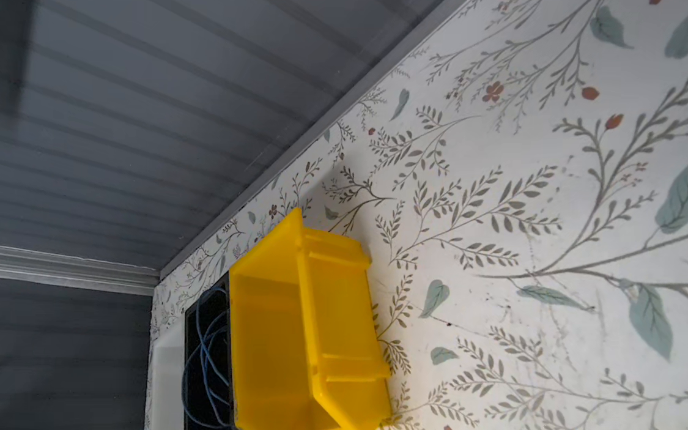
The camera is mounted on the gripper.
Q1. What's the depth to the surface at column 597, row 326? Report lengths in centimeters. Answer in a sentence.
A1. The depth of the surface at column 597, row 326 is 22.0 centimeters.

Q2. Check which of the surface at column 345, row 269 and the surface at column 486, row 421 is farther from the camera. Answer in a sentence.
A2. Of the surface at column 345, row 269 and the surface at column 486, row 421, the more distant from the viewpoint is the surface at column 345, row 269.

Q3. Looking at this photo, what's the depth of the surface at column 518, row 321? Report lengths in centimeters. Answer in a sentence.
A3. The camera is separated from the surface at column 518, row 321 by 25.2 centimeters.

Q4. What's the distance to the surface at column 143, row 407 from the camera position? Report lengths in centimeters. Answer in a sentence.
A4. The surface at column 143, row 407 sits 80.8 centimeters from the camera.

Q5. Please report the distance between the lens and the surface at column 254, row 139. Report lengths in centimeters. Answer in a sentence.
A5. The distance between the lens and the surface at column 254, row 139 is 54.1 centimeters.

